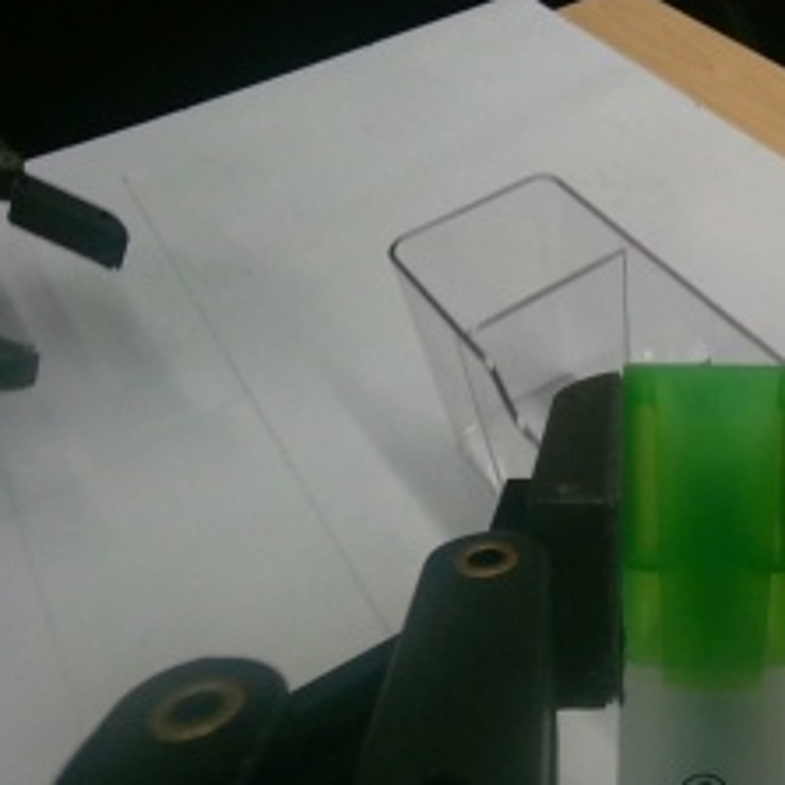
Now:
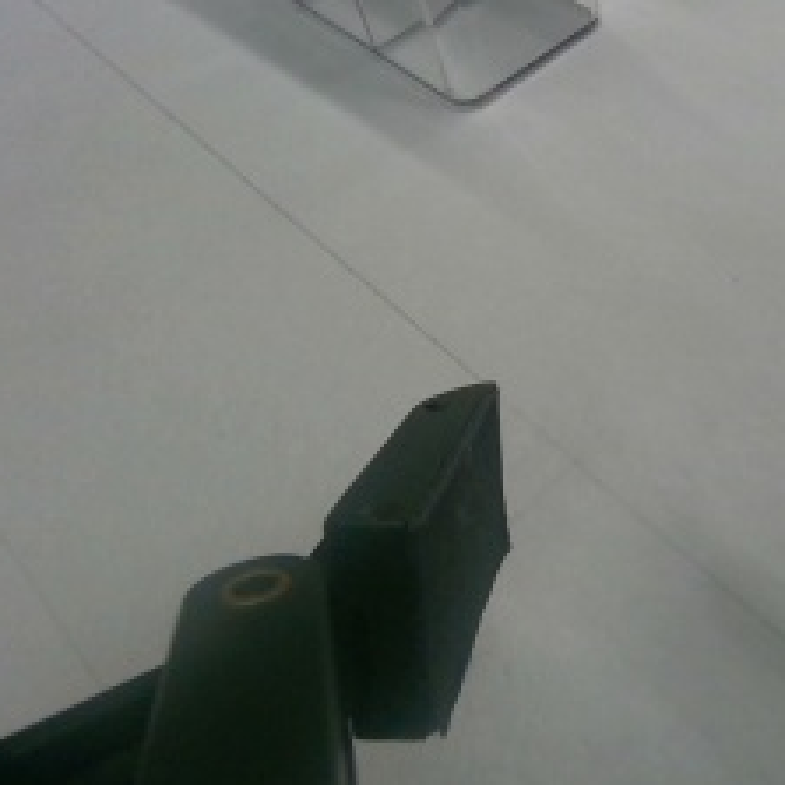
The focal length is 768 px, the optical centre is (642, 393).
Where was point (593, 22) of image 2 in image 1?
hidden
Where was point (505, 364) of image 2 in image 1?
out of view
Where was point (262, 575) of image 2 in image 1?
on the gripper
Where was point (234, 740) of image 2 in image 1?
on the gripper
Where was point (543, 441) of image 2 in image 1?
out of view
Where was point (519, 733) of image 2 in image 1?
out of view
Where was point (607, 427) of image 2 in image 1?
out of view
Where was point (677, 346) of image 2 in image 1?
out of view
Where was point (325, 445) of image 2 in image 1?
out of view
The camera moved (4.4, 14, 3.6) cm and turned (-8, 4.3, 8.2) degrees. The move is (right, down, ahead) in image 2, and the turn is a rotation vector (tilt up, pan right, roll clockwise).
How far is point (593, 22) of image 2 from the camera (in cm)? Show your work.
In image 1: hidden, so can't triangulate
Depth by eye ≈ 24.0 cm
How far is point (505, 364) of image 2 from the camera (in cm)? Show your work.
In image 1: out of view, so can't triangulate
Depth by eye ≈ 17.7 cm
